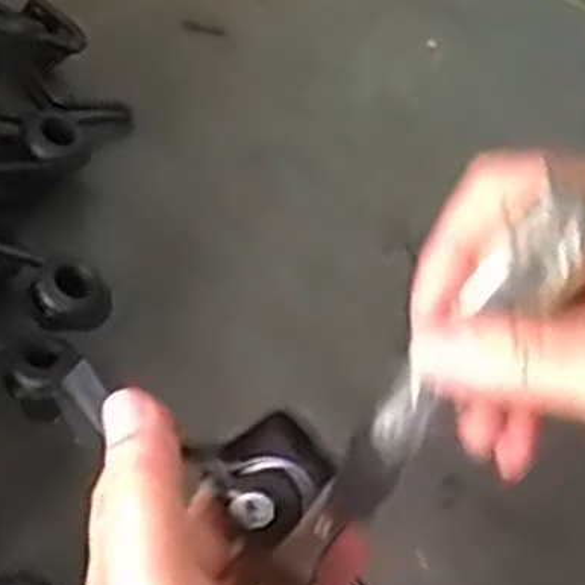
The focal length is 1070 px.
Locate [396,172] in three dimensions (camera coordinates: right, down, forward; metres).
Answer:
(0.057, -0.067, 0.599)

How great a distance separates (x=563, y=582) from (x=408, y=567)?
0.06m

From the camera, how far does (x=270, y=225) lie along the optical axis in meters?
0.58

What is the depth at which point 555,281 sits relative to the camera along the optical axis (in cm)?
31.0

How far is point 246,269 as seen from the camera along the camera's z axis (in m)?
0.57

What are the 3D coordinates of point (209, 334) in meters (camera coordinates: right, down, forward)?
(-0.041, 0.021, 0.537)

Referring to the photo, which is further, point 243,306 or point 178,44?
point 178,44

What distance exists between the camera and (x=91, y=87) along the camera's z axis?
648 mm

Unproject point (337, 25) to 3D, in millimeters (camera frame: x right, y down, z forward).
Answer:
(28, -168, 672)

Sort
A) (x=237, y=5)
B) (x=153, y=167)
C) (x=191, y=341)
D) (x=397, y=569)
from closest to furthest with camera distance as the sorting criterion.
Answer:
1. (x=397, y=569)
2. (x=191, y=341)
3. (x=153, y=167)
4. (x=237, y=5)

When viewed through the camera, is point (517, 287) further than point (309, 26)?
No

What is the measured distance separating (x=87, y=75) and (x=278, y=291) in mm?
201

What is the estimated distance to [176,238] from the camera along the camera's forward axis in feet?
1.90

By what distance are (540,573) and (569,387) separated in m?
0.19

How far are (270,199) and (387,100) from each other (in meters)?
0.10

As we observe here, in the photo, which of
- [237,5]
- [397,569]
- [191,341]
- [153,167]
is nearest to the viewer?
[397,569]

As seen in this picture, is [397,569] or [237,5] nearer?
[397,569]

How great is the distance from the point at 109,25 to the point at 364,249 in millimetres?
238

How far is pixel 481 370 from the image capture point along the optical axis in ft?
1.00

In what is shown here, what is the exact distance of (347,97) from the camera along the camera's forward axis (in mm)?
634

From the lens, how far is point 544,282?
31.1 cm

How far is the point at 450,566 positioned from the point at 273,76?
0.32 metres

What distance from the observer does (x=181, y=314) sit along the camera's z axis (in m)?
0.54
